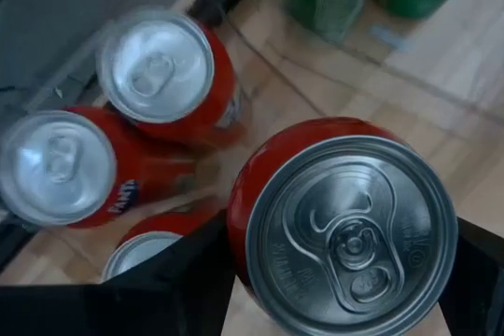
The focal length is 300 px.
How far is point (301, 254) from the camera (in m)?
0.08
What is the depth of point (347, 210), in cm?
7.6
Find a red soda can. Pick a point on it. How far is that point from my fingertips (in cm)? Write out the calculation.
Where the fingertips would meet: at (321, 223), depth ≈ 11.0 cm
Red soda can: at (165, 68), depth ≈ 14.5 cm
Ahead = object depth − fingertip depth = 14.5 − 11.0 = 3.5 cm
Right of the fingertips ≈ -7.2 cm
Down from the fingertips ≈ -6.8 cm
Straight-line distance = √(ahead² + right² + down²) = √(3.5² + (-7.2)² + (-6.8)²) = 10.5 cm
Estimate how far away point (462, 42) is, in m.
0.28
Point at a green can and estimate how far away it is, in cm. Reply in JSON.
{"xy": [327, 17], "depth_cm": 27.0}
